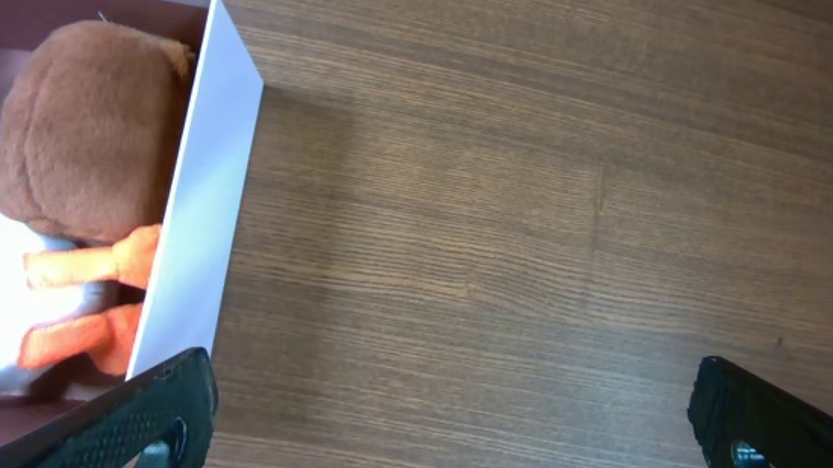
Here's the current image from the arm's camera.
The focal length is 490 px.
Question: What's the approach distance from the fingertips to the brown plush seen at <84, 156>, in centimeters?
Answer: It's 11.6cm.

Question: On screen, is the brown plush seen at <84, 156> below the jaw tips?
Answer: No.

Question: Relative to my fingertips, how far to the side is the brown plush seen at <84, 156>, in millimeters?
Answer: My estimate is 157mm to the left.

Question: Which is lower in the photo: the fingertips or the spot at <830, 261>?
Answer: The fingertips are lower in the photo.

